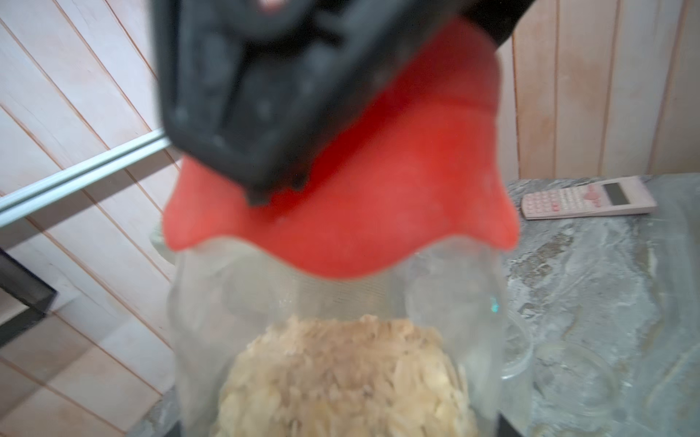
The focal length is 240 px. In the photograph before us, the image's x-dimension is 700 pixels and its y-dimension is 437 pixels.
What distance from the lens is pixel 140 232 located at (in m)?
0.470

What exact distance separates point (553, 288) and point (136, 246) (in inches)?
27.41

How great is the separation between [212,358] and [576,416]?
1.097 ft

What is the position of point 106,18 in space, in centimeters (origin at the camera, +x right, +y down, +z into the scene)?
(-41.4, -33.8, 42.7)

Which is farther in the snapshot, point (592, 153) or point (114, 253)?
point (592, 153)

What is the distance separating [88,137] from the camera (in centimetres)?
41.7

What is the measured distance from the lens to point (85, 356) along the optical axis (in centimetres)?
42.5

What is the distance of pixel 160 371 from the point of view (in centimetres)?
49.7

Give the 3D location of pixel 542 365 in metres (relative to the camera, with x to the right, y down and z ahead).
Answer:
(0.223, 0.149, 0.274)

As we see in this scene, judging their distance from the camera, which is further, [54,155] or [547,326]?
[54,155]

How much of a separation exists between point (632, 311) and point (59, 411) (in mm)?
837

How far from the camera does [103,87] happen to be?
16.91 inches

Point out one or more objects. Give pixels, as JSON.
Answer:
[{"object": "oatmeal", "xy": [341, 377]}]

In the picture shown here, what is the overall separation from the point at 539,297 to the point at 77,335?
731 millimetres

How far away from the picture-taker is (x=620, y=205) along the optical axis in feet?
1.239

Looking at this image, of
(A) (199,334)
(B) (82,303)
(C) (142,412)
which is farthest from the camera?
(C) (142,412)

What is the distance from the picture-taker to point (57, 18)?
0.391 m

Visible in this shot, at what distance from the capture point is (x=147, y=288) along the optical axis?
1.574ft
